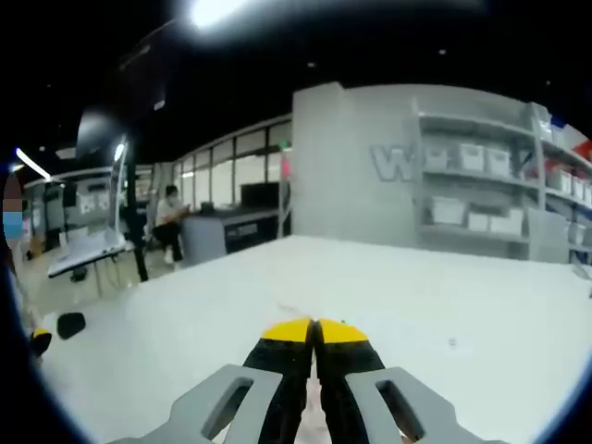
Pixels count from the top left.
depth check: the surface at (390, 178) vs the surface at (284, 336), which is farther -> the surface at (390, 178)
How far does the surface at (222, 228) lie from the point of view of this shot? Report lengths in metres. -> roughly 1.94 m
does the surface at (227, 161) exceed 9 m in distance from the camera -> no
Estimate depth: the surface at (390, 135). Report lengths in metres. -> roughly 2.24 m
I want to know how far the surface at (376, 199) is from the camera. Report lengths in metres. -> roughly 2.43 m
